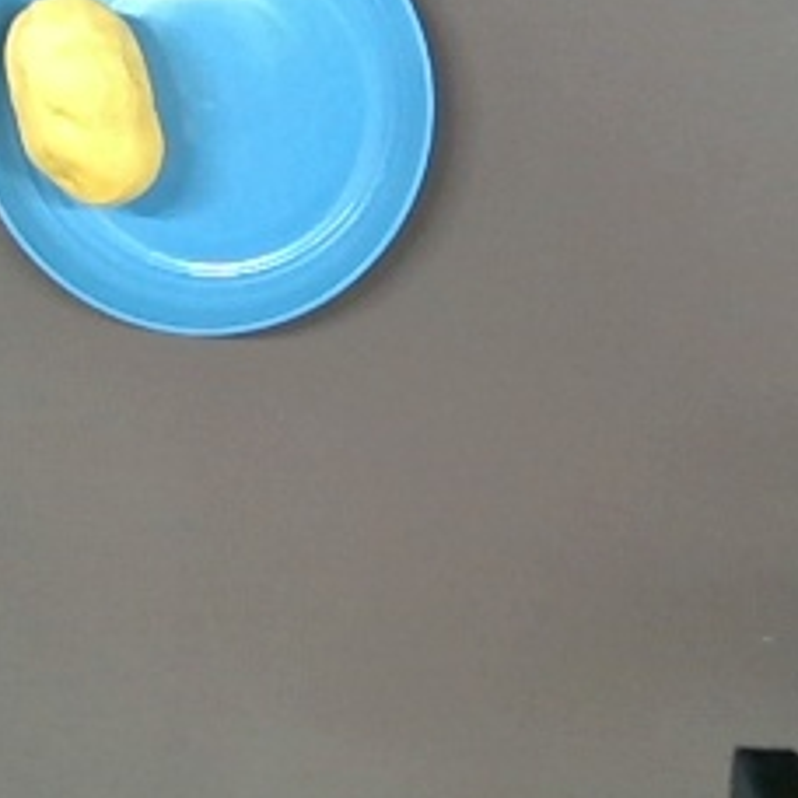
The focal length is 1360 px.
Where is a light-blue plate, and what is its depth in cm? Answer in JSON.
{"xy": [288, 110], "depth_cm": 59.1}
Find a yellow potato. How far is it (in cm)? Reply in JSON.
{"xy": [82, 96], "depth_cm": 54.3}
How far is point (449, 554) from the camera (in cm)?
63.1
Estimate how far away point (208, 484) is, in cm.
62.8
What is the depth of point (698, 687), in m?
0.640
